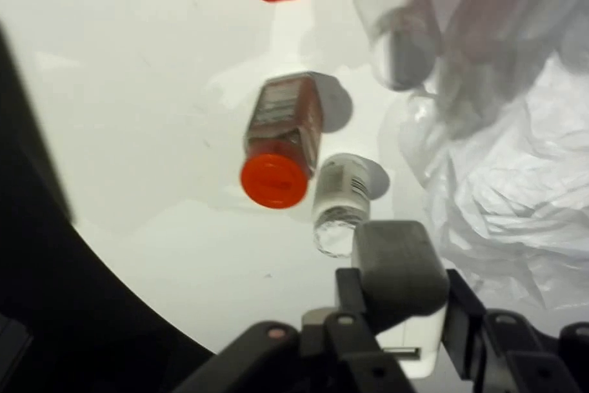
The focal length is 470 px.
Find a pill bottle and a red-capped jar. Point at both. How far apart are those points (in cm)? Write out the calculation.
Pill bottle: at (343, 190), depth ~ 36.6 cm
Red-capped jar: at (285, 126), depth ~ 30.1 cm
Offset in the image plane ~ 5.4 cm
Depth offset = 36.6 - 30.1 = 6.5 cm
Distance = sqrt(offset in the image plane**2 + depth offset**2) = sqrt(5.4**2 + 6.5**2) = 8.5 cm
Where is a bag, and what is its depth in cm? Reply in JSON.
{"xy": [582, 194], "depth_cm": 39.6}
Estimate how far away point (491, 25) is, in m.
0.289
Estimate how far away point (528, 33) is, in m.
0.279
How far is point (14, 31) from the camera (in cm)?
35.6
